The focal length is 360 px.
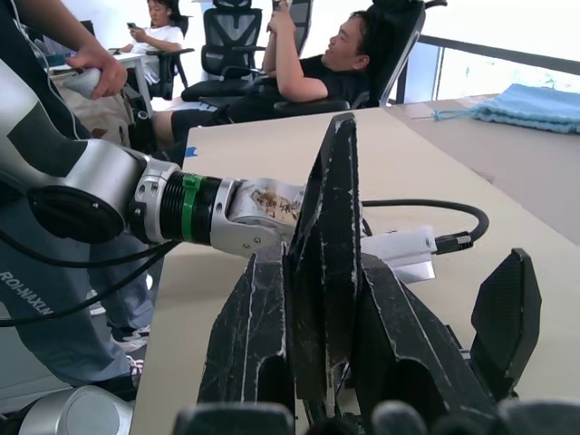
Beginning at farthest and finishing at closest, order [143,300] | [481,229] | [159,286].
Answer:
1. [143,300]
2. [159,286]
3. [481,229]

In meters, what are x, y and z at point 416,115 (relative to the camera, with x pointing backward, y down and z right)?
(-0.694, -0.195, 0.239)

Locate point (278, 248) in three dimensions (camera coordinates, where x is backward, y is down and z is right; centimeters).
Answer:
(-8.3, 0.8, -0.3)

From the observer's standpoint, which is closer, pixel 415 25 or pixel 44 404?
pixel 44 404

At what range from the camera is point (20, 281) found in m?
0.619

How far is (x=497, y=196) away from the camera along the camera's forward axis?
1.357 feet

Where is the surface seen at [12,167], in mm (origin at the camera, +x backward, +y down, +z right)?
(-240, -33, -191)

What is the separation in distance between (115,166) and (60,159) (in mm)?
37

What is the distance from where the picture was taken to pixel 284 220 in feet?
0.868

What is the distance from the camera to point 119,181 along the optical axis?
265 millimetres

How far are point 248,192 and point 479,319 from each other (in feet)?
0.588

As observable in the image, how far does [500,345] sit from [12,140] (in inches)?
11.67

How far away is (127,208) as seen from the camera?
0.267m

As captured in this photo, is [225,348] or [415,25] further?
[415,25]

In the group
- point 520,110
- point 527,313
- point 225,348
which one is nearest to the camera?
point 225,348

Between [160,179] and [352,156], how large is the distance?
0.740 ft

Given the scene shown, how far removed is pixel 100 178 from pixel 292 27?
1.021 meters

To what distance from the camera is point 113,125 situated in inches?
45.21

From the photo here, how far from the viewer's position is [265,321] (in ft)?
0.201

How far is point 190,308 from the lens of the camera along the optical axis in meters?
0.295

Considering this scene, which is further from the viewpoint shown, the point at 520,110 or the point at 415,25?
the point at 415,25

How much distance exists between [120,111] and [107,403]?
1047 millimetres

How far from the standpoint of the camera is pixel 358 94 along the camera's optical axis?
3.834ft
